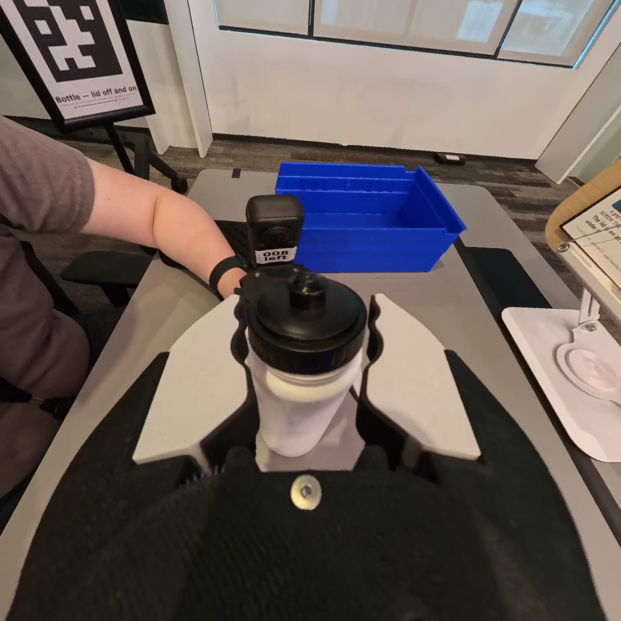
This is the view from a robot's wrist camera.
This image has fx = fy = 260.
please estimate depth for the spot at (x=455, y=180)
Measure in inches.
95 inches.

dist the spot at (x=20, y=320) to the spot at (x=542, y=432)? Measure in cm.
66 centimetres.

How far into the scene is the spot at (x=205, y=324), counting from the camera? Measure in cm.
10 centimetres.

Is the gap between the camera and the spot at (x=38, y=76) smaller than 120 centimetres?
Yes.

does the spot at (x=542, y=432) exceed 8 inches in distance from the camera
Yes.

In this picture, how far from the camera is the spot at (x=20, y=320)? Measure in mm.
328 millimetres.

